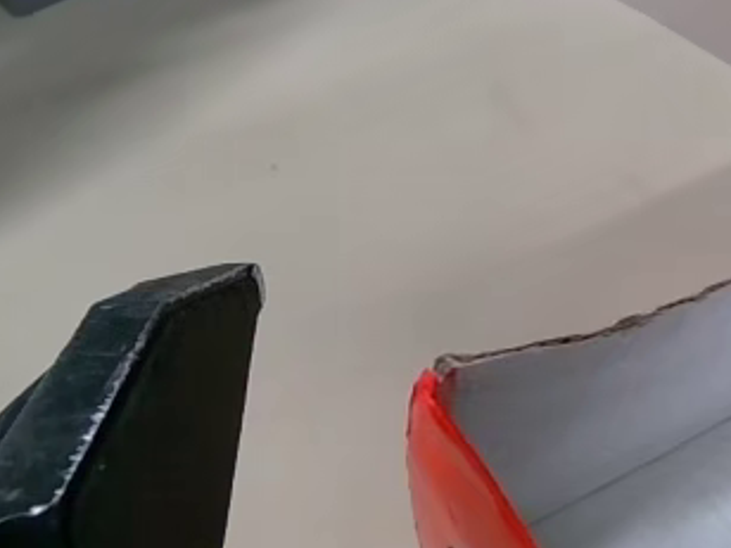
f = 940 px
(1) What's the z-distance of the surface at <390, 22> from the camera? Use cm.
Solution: 36.3 cm.
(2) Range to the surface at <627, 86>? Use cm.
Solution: 33.1 cm.
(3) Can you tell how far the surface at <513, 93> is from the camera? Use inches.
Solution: 13.0 in.
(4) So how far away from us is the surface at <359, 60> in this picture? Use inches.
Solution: 13.7 in.
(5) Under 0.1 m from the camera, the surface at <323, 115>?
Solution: No.
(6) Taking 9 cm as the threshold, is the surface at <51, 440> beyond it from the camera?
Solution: No.
